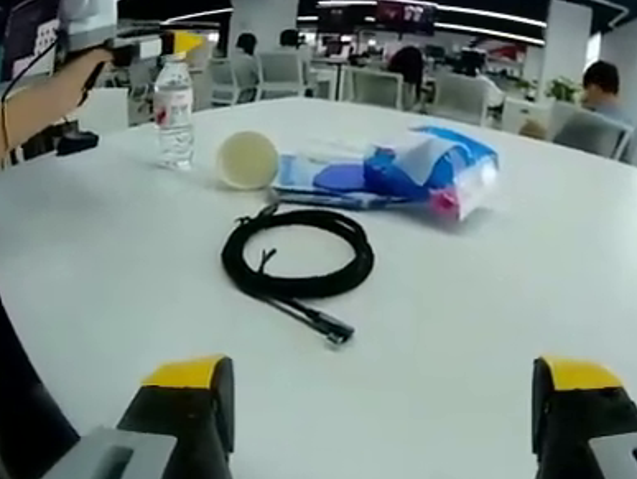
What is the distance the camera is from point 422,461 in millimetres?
137

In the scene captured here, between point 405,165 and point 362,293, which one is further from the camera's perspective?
point 405,165

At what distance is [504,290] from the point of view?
25.6 centimetres

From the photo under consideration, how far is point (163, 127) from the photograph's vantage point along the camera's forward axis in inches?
17.69

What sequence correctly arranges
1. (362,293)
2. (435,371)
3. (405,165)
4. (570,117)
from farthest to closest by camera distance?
(570,117), (405,165), (362,293), (435,371)

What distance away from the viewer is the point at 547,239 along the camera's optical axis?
334 mm

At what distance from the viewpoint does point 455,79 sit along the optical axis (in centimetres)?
254.1

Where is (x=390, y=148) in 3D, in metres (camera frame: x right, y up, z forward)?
(0.083, 0.104, 0.383)

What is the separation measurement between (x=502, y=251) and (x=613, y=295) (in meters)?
0.126

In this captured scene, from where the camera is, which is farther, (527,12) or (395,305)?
(527,12)

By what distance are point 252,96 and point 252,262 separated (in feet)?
11.138

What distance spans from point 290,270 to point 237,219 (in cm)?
9.7

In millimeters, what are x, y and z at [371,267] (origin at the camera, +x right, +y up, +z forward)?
(42, -23, 278)

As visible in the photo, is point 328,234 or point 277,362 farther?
point 328,234

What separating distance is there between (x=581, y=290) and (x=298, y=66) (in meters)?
3.311

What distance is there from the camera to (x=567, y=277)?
0.875 feet

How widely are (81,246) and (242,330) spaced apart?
0.675ft

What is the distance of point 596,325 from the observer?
20.5 cm

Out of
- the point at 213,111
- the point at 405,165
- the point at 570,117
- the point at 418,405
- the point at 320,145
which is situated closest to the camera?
the point at 418,405

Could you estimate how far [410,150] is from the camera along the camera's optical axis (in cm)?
36.7

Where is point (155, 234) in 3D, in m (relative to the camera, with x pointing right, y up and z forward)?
(-0.162, 0.002, 0.317)

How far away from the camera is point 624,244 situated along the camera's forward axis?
1.046ft

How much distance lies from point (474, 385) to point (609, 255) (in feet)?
0.915
